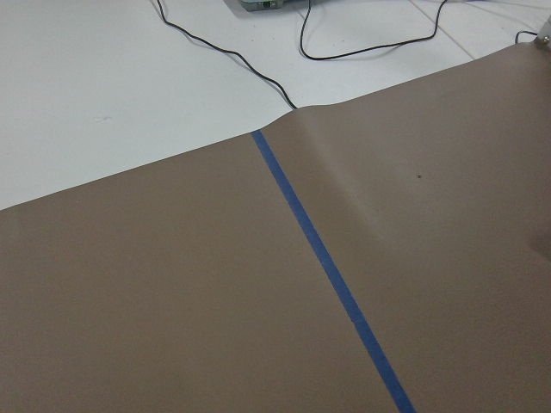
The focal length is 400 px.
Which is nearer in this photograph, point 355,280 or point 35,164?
point 355,280

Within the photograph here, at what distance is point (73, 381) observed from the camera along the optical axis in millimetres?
285

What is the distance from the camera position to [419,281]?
0.323 metres

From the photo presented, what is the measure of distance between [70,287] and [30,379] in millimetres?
70

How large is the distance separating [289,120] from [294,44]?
30.2 cm

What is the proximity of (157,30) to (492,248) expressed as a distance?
0.611 meters

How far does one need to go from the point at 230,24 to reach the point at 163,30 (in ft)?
0.373

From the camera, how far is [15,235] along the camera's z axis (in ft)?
1.144

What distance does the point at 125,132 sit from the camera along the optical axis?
1.801ft

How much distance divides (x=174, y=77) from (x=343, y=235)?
1.337ft

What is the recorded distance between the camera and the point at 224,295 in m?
0.318

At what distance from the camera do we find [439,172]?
1.251 ft

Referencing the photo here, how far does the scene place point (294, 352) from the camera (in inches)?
11.59

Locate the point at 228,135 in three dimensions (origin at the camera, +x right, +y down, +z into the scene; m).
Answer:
(-0.065, -0.100, 0.548)

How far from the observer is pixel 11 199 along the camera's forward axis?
1.608ft

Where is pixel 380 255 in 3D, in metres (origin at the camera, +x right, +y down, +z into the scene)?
(0.088, 0.039, 0.336)

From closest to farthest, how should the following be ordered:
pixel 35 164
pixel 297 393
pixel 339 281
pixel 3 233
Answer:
pixel 297 393 < pixel 339 281 < pixel 3 233 < pixel 35 164

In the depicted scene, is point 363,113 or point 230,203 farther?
point 363,113

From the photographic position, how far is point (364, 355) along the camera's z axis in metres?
0.293

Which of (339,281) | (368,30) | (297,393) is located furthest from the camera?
(368,30)

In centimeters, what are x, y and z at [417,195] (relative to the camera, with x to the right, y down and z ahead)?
(13.0, -1.2, 36.7)

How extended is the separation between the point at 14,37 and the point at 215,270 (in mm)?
612

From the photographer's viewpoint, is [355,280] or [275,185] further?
[275,185]
